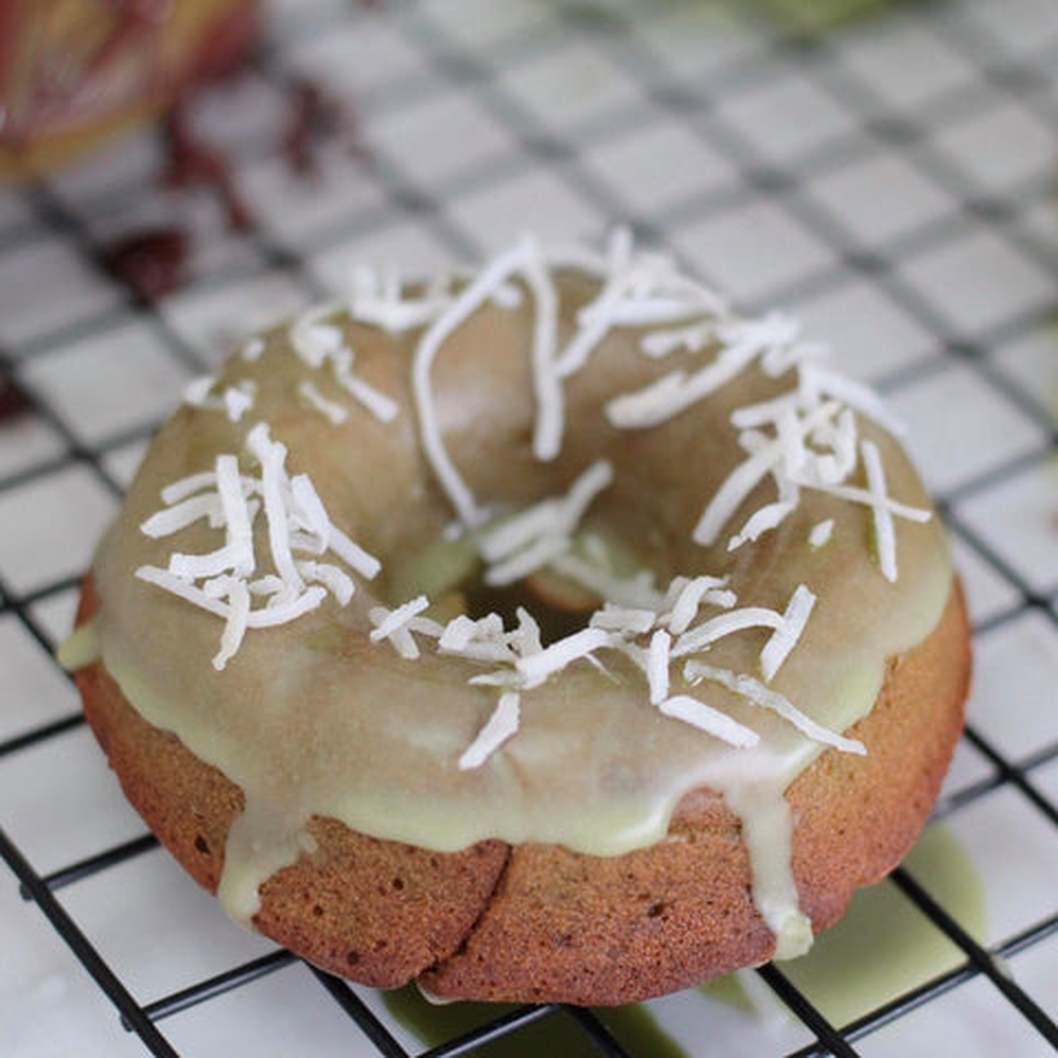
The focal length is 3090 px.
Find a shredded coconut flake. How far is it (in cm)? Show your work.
Location: (880, 510)
Edges: (869, 441), (891, 580)
Size in the image = sqrt((891 - 869)^2 + (580 - 441)^2) = 141 px
True size ≈ 1.3 cm
Depth = focal length * true size / size in the image = 3090 * 1.3 / 141 = 28.5 cm
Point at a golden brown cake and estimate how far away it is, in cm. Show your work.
Location: (527, 633)
Edges: (84, 620), (964, 646)
Size in the image = sqrt((964 - 84)^2 + (646 - 620)^2) = 880 px
True size ≈ 7.9 cm
Depth = focal length * true size / size in the image = 3090 * 7.9 / 880 = 27.7 cm
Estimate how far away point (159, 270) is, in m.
0.368
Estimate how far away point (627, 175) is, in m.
0.391
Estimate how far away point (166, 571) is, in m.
0.279
